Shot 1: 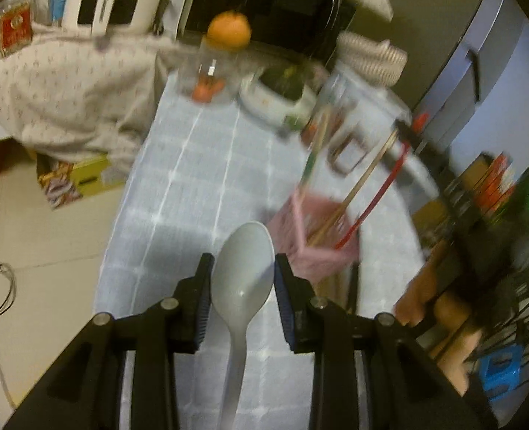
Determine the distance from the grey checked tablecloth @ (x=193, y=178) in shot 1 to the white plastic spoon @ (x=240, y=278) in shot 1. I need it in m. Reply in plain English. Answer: The segment joining the grey checked tablecloth @ (x=193, y=178) in shot 1 and the white plastic spoon @ (x=240, y=278) in shot 1 has a length of 0.222 meters.
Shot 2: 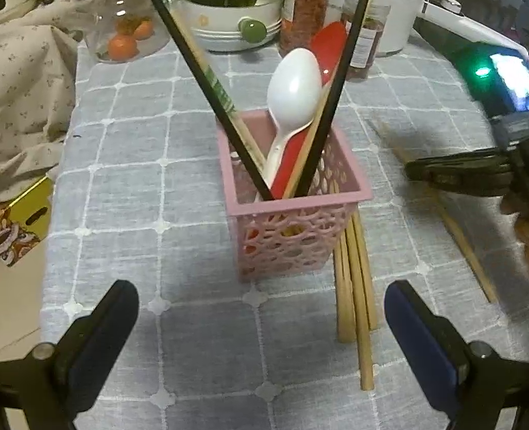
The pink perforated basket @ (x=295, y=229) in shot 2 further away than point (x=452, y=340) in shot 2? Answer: Yep.
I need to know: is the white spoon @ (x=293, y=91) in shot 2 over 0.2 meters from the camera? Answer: Nope.
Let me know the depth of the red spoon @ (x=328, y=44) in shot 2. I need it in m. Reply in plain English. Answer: The z-distance from the camera to the red spoon @ (x=328, y=44) in shot 2 is 0.173 meters.
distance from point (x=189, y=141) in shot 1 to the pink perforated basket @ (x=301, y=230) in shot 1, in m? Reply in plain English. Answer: A straight line from point (x=189, y=141) in shot 1 to the pink perforated basket @ (x=301, y=230) in shot 1 would be 0.241 meters long.
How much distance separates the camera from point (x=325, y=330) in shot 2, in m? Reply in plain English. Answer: The image puts point (x=325, y=330) in shot 2 at a depth of 0.215 meters.
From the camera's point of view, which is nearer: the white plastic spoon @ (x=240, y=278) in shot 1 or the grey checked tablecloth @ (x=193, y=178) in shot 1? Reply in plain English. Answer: In the depth comparison of the white plastic spoon @ (x=240, y=278) in shot 1 and the grey checked tablecloth @ (x=193, y=178) in shot 1, the closer one is the white plastic spoon.
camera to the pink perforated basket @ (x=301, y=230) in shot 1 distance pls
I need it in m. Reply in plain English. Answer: The distance from the camera to the pink perforated basket @ (x=301, y=230) in shot 1 comes out to 0.196 meters.
